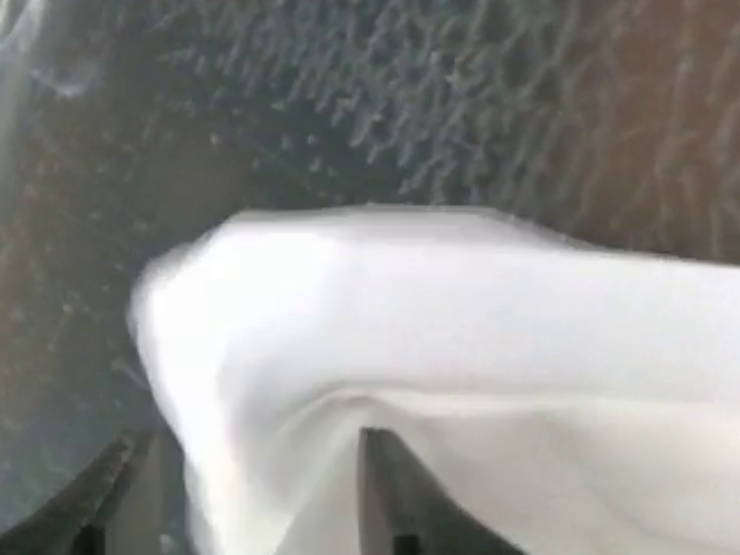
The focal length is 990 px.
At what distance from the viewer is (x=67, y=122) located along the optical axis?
0.449 meters

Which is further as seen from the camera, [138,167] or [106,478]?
[138,167]

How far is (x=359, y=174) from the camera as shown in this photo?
0.347 meters

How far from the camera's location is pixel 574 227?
29.7 cm

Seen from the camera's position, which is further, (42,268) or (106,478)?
(42,268)

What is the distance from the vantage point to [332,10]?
36.0cm

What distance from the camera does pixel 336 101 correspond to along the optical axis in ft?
1.165

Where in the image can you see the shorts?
[697,407]

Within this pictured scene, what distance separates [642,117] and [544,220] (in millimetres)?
40

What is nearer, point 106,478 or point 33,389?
point 106,478

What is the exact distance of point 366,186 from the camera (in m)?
0.344

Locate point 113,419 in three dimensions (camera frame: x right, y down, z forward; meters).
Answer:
(-0.109, 0.060, 0.411)

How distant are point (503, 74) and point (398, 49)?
1.70 inches

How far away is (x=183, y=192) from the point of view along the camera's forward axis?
0.399 meters

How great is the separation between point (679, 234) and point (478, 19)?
0.098m

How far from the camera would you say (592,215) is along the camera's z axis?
294mm

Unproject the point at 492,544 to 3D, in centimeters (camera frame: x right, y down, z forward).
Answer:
(1.2, 2.6, 9.5)

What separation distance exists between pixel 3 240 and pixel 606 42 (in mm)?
306
